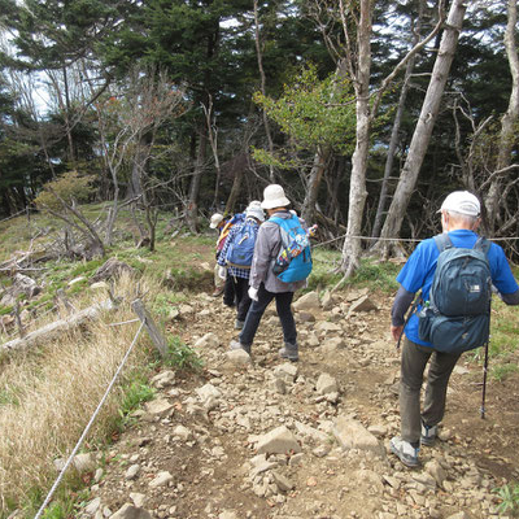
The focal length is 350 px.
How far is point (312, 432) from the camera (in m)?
2.717
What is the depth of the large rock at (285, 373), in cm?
360.0
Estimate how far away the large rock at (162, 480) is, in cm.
225.4
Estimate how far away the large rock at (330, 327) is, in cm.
470.3
